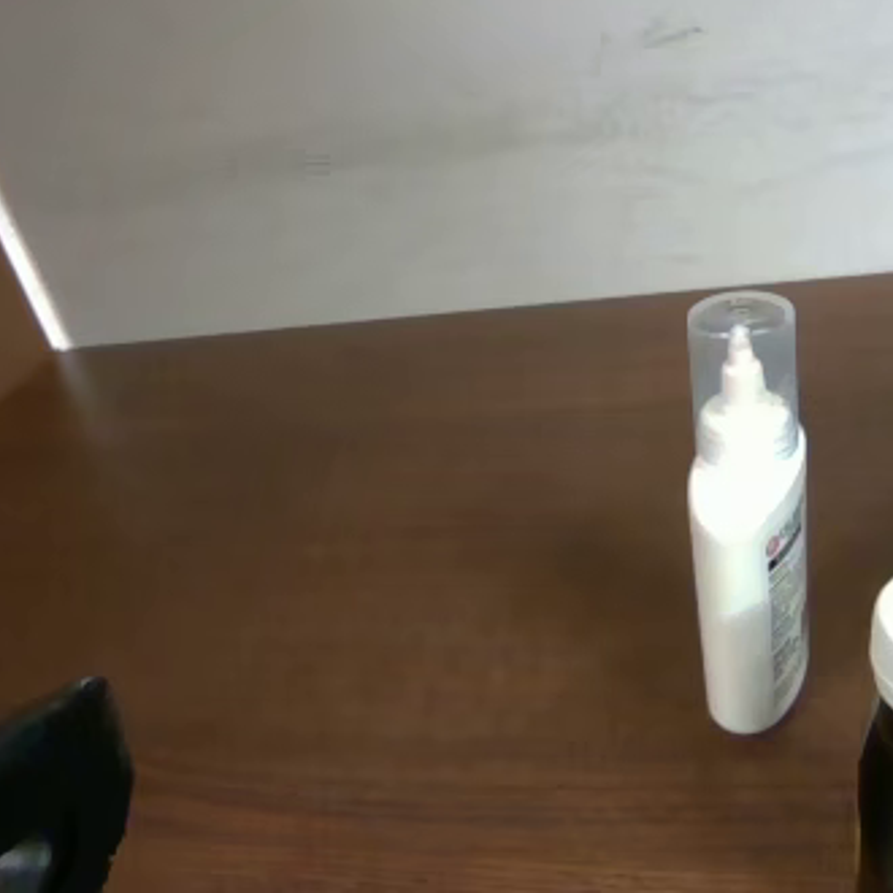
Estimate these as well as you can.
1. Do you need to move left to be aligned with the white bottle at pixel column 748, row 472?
No.
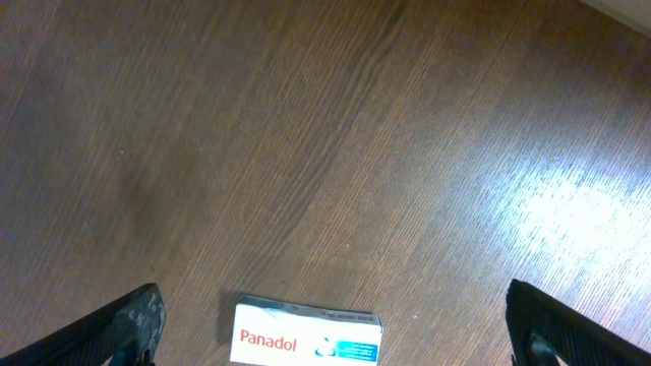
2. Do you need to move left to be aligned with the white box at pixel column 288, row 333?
Yes.
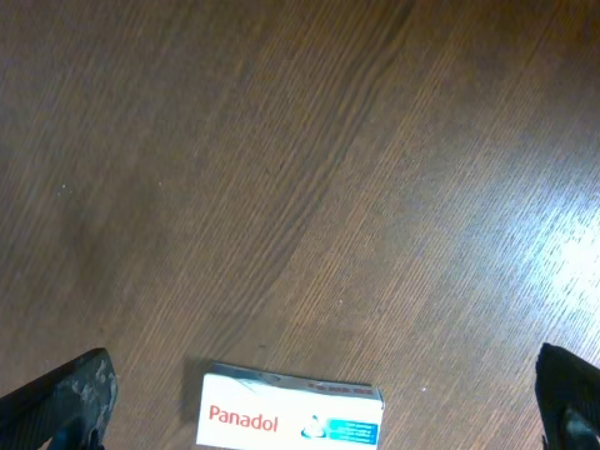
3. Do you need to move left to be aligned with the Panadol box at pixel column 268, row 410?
Yes.
